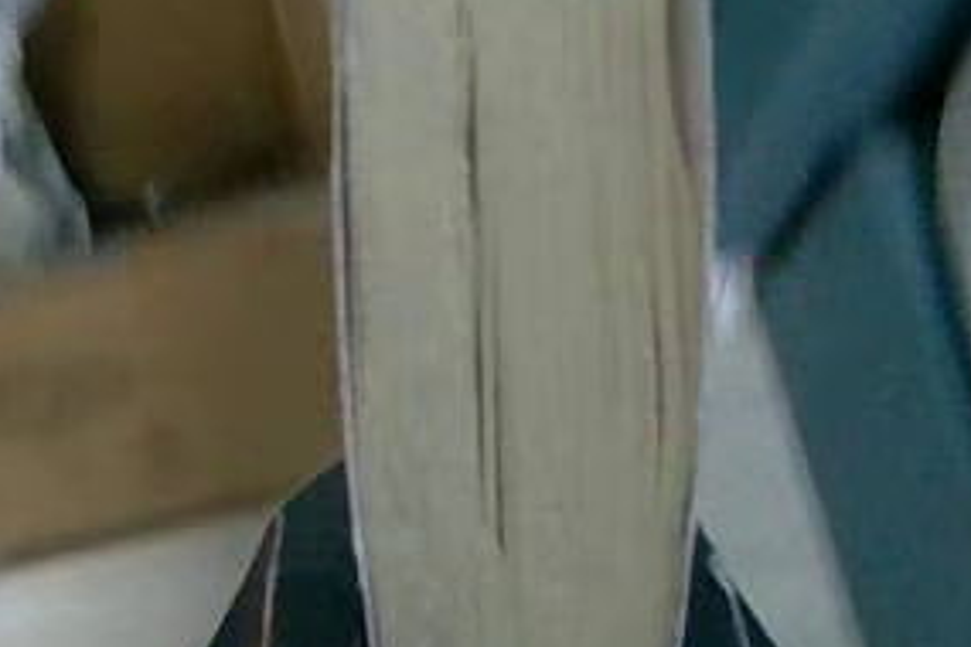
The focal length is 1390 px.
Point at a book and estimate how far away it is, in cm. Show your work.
Location: (526, 144)
Endpoints: (345, 364), (696, 364)
Apparent size = 696 − 345 = 351 px
Real size ≈ 1.7 cm
Distance from the camera = focal length × real size ÷ apparent size = 1390 × 1.7 ÷ 351 = 6.7 cm
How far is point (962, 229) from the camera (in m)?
0.673
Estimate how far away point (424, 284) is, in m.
0.068
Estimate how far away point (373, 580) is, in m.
0.069
